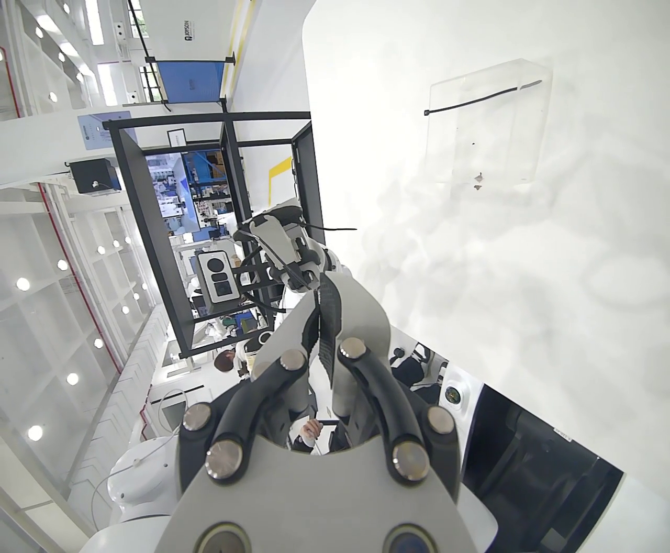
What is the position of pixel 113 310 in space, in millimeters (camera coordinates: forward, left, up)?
(4148, 3551, -596)

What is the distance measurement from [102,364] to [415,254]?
4888 mm

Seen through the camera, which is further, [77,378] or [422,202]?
[77,378]

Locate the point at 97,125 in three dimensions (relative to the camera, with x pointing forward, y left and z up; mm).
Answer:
(2821, 2732, 1799)

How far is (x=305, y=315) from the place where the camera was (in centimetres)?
10.8

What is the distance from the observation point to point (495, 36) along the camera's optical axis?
20.4cm

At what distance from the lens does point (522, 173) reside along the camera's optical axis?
221 mm

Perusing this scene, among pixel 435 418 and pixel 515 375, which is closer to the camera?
pixel 435 418

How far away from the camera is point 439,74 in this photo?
10.50 inches

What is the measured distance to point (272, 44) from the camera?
1.979 m

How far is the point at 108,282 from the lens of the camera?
4.177m

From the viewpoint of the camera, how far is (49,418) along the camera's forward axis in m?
2.361

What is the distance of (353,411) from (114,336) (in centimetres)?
507.6

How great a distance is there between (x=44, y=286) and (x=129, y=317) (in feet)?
5.900

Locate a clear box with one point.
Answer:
[523,157]

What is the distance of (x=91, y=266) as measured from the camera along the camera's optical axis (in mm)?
3710

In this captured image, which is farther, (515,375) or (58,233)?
(58,233)

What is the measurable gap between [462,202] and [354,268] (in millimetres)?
310
